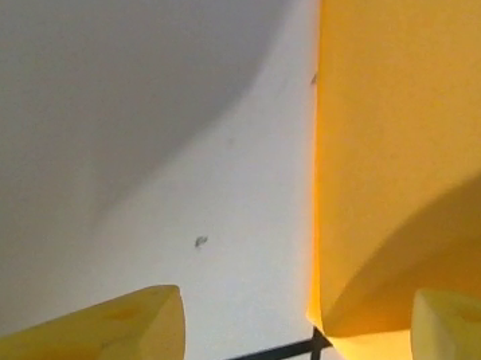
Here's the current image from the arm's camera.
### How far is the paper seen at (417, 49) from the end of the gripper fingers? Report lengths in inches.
Distance is 3.7 in.

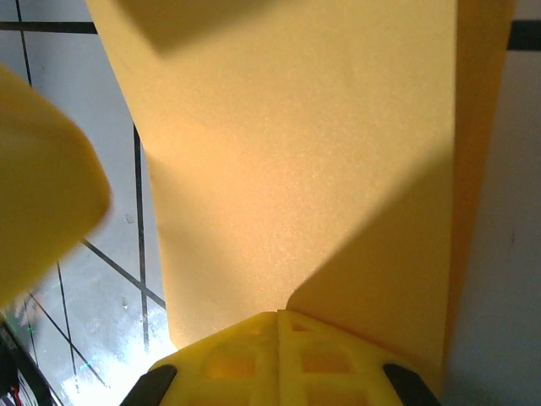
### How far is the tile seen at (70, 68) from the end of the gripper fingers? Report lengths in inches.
Distance is 5.3 in.

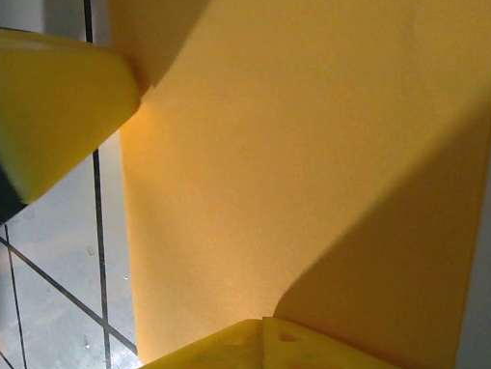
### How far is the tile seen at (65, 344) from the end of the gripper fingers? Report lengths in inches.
Distance is 5.4 in.

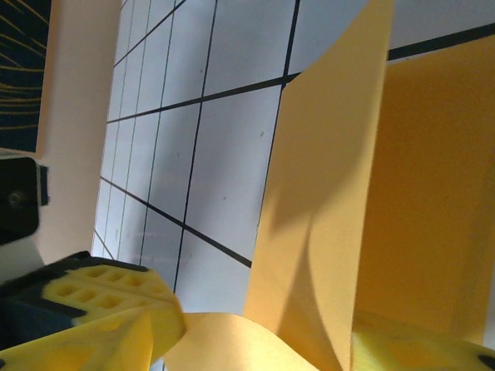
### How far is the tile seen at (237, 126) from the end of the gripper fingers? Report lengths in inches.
Distance is 5.5 in.

